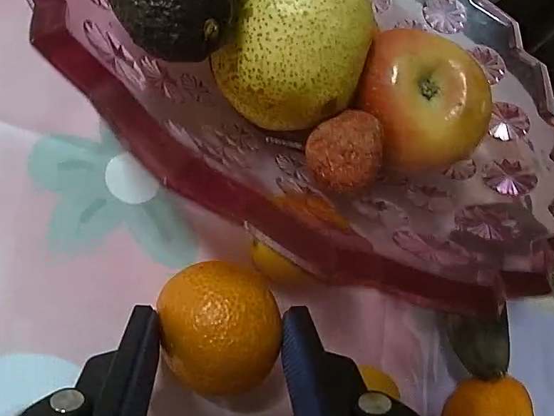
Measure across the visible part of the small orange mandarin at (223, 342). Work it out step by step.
Physical span: about 3.9 cm
Edges: (210, 261), (233, 396)
Span in pixels = sqrt((233 - 210)^2 + (396 - 261)^2) = 137 px
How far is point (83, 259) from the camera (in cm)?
14.5
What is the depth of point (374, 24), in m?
0.157
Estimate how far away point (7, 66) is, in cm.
16.8
